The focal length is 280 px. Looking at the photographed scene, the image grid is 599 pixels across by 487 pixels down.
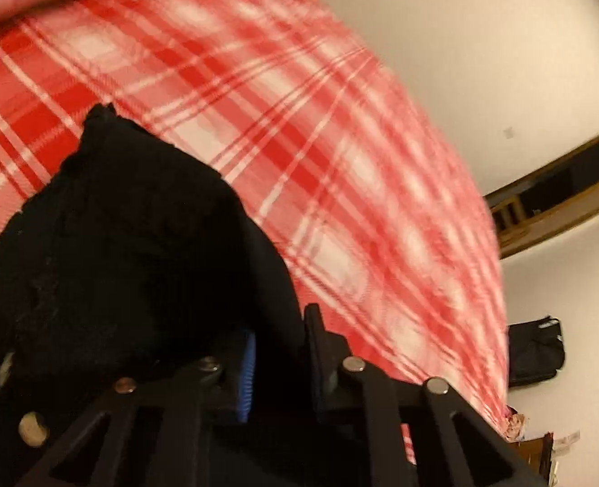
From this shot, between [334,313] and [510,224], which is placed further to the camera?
[510,224]

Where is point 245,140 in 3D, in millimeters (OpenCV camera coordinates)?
(-46, -89, 224)

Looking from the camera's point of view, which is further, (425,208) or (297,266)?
(425,208)

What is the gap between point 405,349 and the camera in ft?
0.922

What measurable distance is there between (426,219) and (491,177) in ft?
6.810

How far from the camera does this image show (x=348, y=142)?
34.8cm

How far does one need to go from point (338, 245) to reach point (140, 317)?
188mm

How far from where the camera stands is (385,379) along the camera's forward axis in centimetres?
7.2

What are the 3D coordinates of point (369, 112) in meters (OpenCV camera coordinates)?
(0.129, -0.235, 0.450)

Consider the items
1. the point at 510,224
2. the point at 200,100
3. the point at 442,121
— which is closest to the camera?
the point at 200,100

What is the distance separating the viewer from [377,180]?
1.188 ft

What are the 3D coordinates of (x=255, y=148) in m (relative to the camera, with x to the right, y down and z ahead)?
(-0.038, -0.082, 0.228)

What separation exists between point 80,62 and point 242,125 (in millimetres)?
162

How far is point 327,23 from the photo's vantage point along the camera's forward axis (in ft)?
1.883

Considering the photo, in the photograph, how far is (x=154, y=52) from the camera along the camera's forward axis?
186 mm

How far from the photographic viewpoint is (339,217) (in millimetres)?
274

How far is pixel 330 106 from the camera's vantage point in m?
0.355

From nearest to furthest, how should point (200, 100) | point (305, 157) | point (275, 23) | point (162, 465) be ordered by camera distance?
point (162, 465) < point (200, 100) < point (305, 157) < point (275, 23)

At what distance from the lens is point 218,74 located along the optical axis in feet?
0.757

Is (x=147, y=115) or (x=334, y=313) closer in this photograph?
(x=147, y=115)

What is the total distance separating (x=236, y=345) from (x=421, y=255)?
1.181ft

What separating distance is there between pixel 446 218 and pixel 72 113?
0.627 metres

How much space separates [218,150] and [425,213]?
1.251 feet
